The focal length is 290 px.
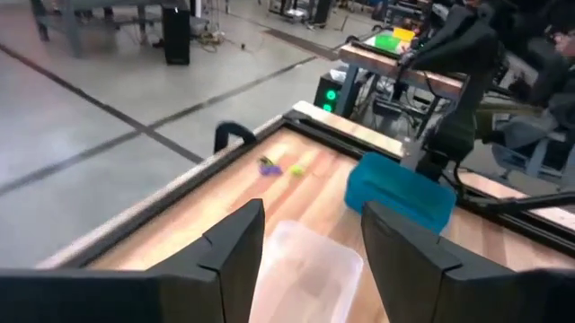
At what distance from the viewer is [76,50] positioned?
2.894 meters

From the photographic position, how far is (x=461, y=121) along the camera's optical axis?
0.566m

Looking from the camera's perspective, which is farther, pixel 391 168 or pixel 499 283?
pixel 391 168

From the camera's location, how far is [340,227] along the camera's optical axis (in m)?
0.521

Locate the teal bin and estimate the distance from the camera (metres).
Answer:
(401, 190), 0.591 metres

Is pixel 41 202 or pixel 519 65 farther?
pixel 41 202

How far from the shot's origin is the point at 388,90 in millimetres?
2522

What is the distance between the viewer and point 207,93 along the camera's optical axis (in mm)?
2726

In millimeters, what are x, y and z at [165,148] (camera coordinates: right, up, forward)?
(-833, 104, 1958)

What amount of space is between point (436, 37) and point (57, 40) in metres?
3.944

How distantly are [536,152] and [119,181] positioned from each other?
7.848ft

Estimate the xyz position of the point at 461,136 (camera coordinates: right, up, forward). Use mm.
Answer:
(337, 53, 567)

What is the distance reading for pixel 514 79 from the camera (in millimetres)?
302

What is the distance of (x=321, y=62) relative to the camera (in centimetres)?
407.5

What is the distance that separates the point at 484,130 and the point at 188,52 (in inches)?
111.92

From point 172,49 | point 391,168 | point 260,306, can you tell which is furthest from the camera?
point 172,49

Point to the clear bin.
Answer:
(305, 274)

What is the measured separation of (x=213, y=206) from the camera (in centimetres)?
50.0

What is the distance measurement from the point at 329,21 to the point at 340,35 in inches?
19.79
